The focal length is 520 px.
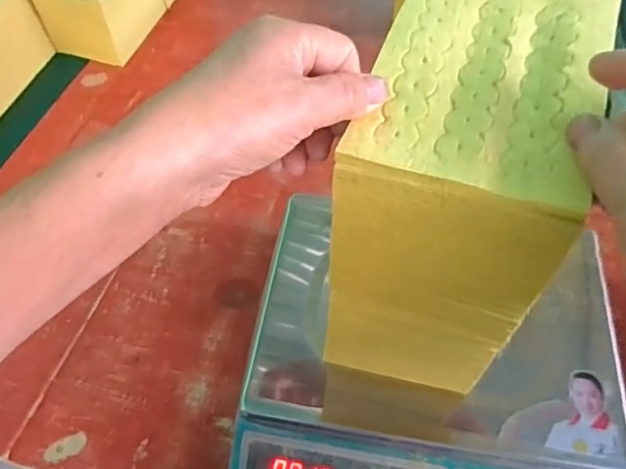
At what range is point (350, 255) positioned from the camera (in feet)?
1.011

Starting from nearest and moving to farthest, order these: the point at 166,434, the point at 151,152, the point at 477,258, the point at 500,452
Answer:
the point at 151,152, the point at 477,258, the point at 500,452, the point at 166,434

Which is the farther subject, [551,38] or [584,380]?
[584,380]

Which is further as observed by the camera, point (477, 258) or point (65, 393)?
point (65, 393)

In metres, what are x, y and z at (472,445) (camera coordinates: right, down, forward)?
(0.122, 0.162, 0.398)

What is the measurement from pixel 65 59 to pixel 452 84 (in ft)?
2.441

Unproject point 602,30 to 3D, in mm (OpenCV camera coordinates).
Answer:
(153, -108, 281)

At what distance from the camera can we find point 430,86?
0.273m

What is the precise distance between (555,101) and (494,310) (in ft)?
0.396

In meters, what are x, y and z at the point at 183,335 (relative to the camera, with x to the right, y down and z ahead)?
(-0.139, 0.108, 0.550)

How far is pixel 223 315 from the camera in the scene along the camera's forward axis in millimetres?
561

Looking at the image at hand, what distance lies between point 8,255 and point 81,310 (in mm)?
367

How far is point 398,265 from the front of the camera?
11.89 inches

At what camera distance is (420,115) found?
0.866ft

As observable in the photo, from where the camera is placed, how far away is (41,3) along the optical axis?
0.753 meters

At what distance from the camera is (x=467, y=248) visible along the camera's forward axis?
27.3cm

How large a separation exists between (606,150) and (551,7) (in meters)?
0.122

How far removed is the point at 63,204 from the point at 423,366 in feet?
0.939

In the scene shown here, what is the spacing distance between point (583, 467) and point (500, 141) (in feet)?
0.919

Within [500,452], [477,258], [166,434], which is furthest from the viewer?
[166,434]

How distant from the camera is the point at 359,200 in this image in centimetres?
26.8

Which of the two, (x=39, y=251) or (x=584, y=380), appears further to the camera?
(x=584, y=380)

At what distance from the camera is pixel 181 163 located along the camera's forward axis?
0.213m
